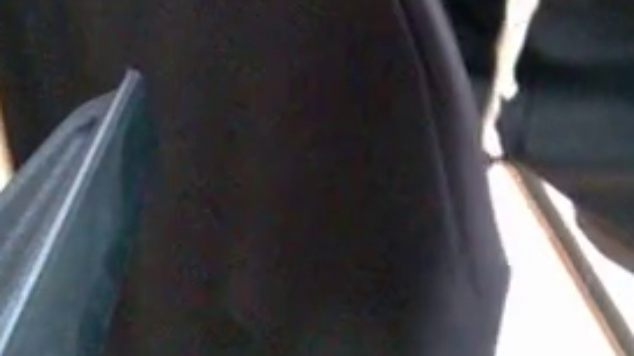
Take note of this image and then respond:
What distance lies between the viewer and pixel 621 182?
1.668 feet

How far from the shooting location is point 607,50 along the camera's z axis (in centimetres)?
47.4

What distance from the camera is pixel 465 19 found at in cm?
47.7

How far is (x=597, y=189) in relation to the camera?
52.2 centimetres

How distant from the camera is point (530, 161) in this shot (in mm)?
518
